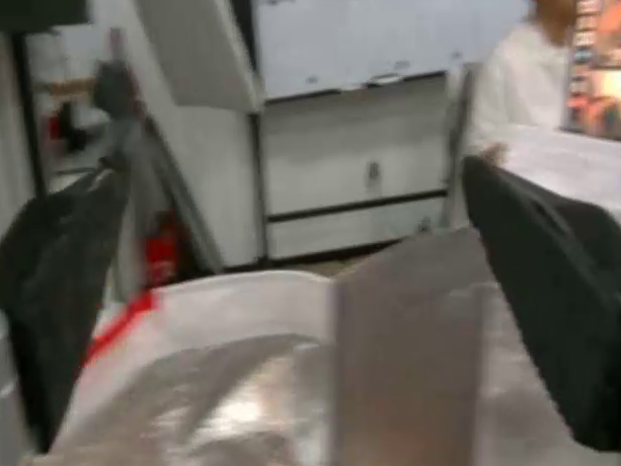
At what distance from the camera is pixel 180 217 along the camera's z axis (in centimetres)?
266.0

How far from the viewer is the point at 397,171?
304.1 cm

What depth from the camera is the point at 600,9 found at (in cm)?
108.9

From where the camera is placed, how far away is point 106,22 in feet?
8.106

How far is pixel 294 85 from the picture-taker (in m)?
2.597

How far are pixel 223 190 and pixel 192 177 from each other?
18.5 cm

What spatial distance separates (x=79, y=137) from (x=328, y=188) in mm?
1545

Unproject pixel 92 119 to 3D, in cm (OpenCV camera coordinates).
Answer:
(-90.8, -35.5, 195.1)

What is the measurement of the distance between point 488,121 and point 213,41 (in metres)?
0.961

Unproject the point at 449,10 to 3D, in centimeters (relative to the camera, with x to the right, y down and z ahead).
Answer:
(75.2, -91.2, 269.6)

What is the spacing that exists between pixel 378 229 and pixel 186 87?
5.479ft

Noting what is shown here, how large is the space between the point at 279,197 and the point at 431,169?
0.949m

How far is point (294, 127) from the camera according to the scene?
2.821m

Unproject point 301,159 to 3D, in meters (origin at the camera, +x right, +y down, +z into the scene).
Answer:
(-0.057, -0.326, 2.882)

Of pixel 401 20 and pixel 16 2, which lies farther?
pixel 401 20

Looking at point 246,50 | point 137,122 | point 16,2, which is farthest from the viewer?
point 137,122

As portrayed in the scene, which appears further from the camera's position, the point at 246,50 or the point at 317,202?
the point at 317,202

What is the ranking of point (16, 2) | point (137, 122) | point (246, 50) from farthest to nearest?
point (137, 122), point (246, 50), point (16, 2)

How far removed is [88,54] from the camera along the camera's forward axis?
248.2 cm

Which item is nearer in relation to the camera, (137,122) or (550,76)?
(550,76)

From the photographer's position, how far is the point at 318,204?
2.976 meters

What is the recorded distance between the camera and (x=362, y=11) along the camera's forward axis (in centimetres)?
258.7

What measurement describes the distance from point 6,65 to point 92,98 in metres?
1.244
